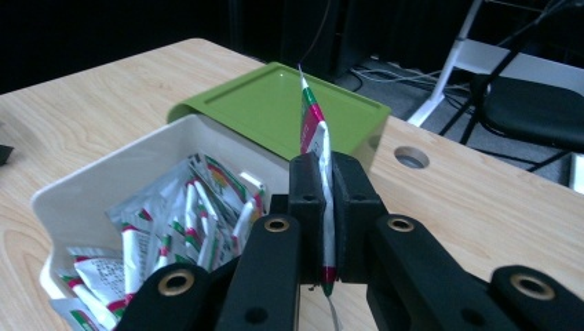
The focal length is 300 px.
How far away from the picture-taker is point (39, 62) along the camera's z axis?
0.820 m

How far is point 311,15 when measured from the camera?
1.412 meters

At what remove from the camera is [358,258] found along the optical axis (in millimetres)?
81

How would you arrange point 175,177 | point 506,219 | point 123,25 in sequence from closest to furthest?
1. point 175,177
2. point 506,219
3. point 123,25

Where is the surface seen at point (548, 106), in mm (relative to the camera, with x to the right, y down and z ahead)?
(814, -187, 935)

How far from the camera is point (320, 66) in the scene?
65.53 inches

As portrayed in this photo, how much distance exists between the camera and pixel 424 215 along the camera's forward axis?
34.6 centimetres

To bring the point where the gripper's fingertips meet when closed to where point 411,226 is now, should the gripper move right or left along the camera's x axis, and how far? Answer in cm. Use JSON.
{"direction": "right", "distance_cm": 2.0}

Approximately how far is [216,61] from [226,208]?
1.489ft

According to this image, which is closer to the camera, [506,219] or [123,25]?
[506,219]

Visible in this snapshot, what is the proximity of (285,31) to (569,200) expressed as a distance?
47.71 inches

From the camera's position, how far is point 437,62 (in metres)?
1.955

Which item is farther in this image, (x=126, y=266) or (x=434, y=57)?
(x=434, y=57)

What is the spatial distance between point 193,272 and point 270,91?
23.6 centimetres

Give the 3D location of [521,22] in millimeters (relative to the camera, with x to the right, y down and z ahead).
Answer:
(1215, -756, 1563)

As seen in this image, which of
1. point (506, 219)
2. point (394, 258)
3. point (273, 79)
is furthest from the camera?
point (506, 219)

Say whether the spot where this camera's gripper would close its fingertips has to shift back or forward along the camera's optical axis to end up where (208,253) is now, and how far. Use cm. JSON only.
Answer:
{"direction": "forward", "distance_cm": 9.1}

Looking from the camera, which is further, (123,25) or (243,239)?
(123,25)

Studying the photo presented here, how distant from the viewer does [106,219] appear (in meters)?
0.229

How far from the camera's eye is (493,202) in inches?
14.65

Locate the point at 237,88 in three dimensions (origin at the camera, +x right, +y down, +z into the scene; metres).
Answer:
(-0.049, -0.071, 0.275)

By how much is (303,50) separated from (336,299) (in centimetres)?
142.0

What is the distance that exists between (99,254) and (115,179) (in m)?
0.061

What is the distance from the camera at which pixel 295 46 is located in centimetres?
143.8

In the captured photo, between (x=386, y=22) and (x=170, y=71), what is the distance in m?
1.871

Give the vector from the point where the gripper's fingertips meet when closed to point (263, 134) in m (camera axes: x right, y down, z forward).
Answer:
(-0.029, -0.032, 0.114)

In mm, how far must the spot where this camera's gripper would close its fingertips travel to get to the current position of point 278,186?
125
